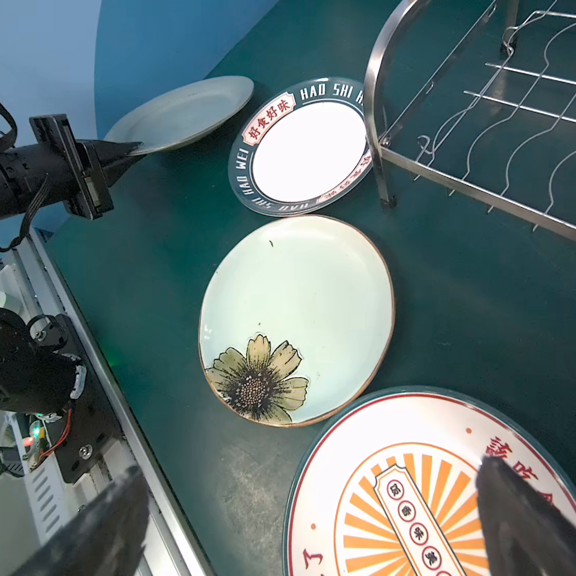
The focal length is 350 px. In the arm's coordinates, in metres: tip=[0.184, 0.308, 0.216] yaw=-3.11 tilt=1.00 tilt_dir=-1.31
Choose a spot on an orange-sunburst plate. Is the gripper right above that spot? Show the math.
Orange-sunburst plate: at (410, 514)
Spot straight below the gripper: (388, 490)
Error right in the picture ≈ 0.014 m
Error up in the picture ≈ -0.013 m
Picture right, in the arm's axes = (cos(yaw), sin(yaw)) = (cos(-3.11), sin(-3.11)) = (-1.000, -0.032)
Picture up, in the arm's axes = (-sin(yaw), cos(yaw)) = (0.032, -1.000)
Move = error right * picture right + error up * picture up = 0.014 * (-1.000, -0.032) + (-0.013) * (0.032, -1.000) = (-0.014, 0.013) m
Goal = tip + move = (0.184, 0.308) + (-0.014, 0.013) = (0.170, 0.321) m
Length of the move = sqrt((-0.014)^2 + 0.013^2) = 0.019 m
Lined up (within 0.02 m)? 0.019 < 0.02, so yes
